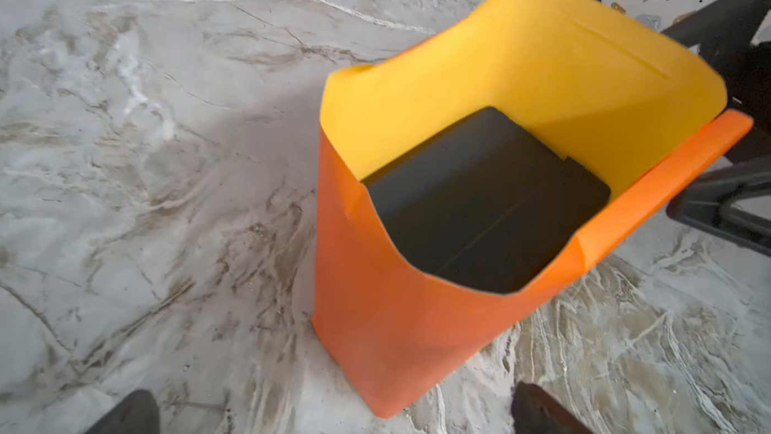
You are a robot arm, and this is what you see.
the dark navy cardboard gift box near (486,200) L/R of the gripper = right
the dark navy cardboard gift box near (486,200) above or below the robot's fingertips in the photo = above
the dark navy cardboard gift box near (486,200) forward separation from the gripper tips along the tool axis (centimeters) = 9.4
